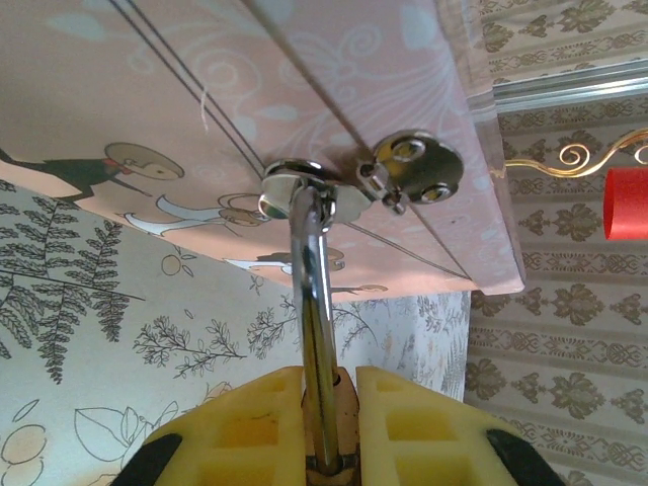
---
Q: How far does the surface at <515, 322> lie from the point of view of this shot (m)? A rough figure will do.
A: 0.67 metres
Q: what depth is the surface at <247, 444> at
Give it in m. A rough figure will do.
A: 0.07 metres
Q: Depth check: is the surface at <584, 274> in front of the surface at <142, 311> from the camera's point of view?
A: no
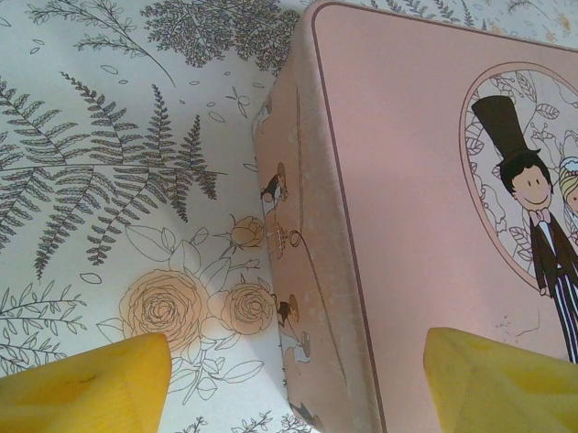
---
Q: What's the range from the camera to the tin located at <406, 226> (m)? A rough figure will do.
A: 0.12 metres
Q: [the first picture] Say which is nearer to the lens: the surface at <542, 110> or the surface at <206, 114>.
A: the surface at <206, 114>
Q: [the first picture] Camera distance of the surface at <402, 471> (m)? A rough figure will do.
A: 0.06 metres
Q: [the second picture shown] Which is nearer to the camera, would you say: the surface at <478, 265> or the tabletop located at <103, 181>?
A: the surface at <478, 265>
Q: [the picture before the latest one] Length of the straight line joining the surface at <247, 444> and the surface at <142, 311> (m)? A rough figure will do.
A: 0.09 metres
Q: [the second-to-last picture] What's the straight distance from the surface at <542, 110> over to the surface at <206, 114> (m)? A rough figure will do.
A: 0.85 metres
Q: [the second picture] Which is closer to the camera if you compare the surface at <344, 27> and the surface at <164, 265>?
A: the surface at <344, 27>
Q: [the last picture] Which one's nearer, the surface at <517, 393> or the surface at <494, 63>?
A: the surface at <517, 393>
